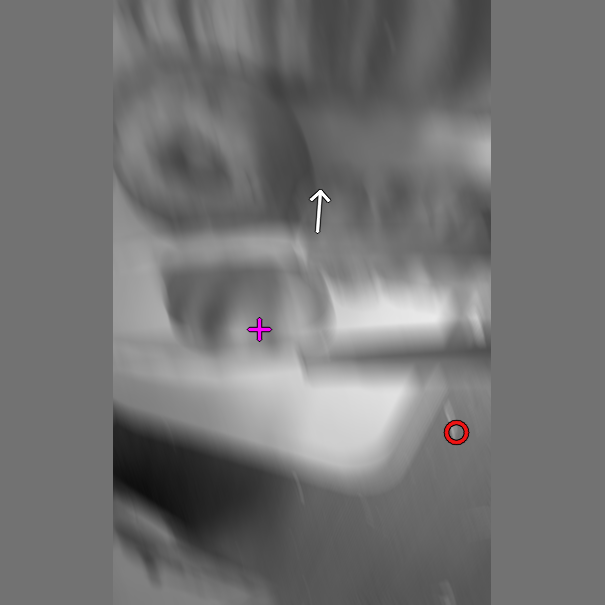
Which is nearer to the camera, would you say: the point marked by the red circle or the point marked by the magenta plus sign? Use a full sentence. For the point marked by the red circle versus the point marked by the magenta plus sign, closer to the camera is the point marked by the magenta plus sign.
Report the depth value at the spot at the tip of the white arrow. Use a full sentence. The distance from the camera to the spot at the tip of the white arrow comes out to 14.9 centimeters.
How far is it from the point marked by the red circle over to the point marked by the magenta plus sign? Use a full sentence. The point marked by the red circle and the point marked by the magenta plus sign sit about 16.7 centimeters from each other.
